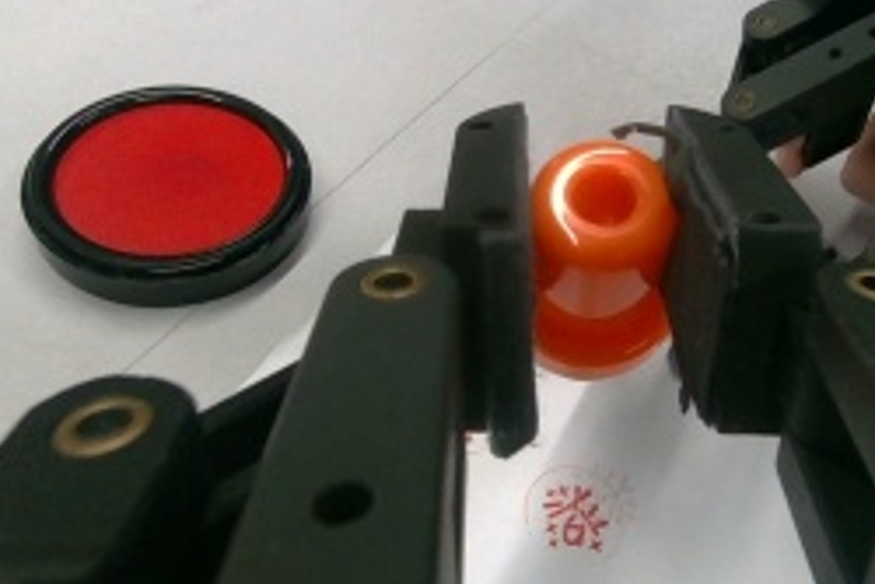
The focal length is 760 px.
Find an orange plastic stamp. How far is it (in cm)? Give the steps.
Position in the image: (600, 201)
Endpoints: (603, 141), (603, 375)
Size in the image = 375 - 141 = 234 px
Actual size ≈ 3.6 cm
Distance = focal length · actual size / size in the image = 760 · 3.6 / 234 = 11.7 cm
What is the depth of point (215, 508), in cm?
6.6
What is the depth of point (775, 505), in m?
0.19
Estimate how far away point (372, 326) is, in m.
0.07
